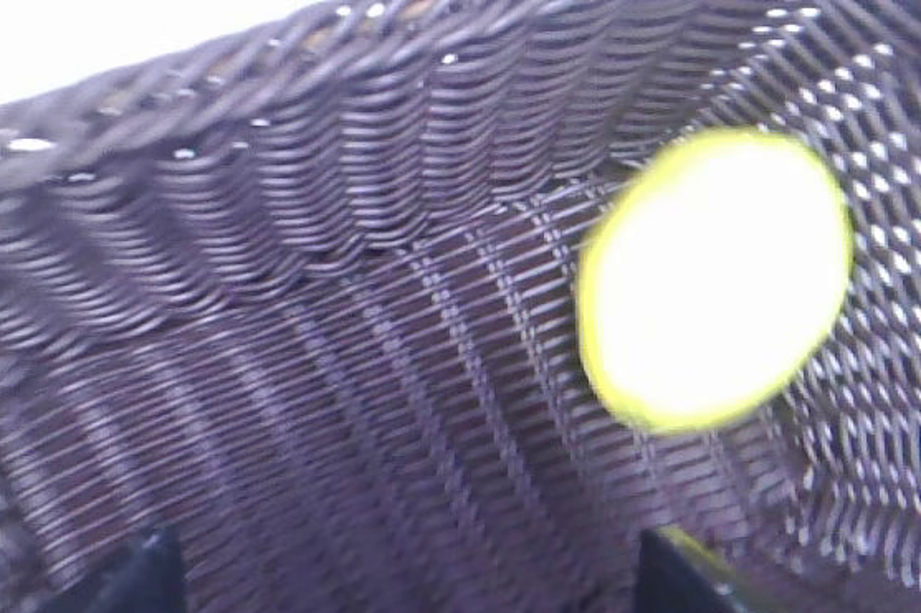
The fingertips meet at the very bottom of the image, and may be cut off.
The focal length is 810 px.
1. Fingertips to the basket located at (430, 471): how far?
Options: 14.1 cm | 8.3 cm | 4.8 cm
14.1 cm
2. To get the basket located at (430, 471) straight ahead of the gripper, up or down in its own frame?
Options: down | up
down
